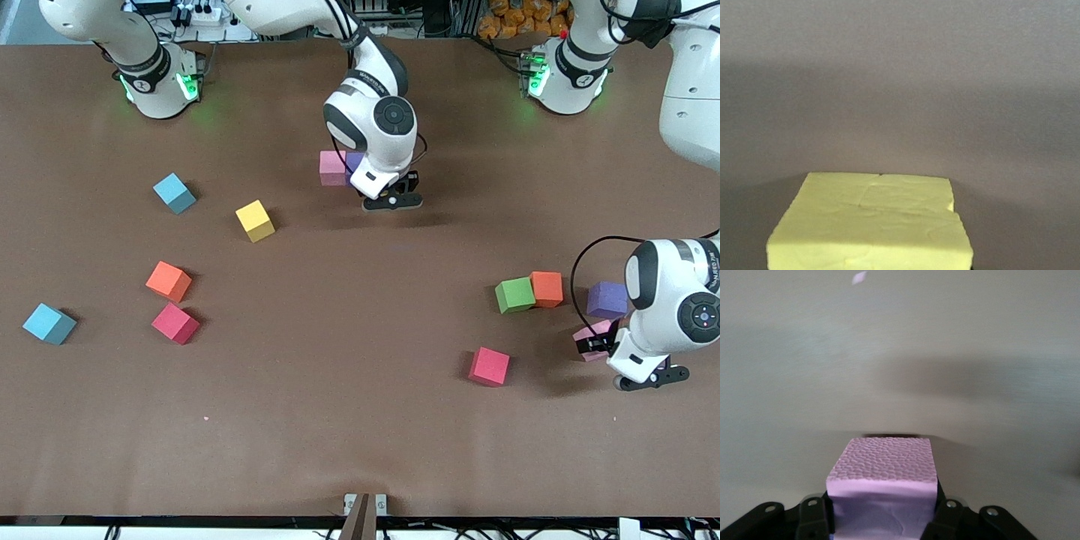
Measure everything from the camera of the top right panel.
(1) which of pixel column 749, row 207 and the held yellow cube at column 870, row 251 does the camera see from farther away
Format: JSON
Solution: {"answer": "pixel column 749, row 207"}
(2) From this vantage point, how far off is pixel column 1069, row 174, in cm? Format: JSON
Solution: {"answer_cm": 16.5}
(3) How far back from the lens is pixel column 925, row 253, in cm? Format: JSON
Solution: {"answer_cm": 10.5}
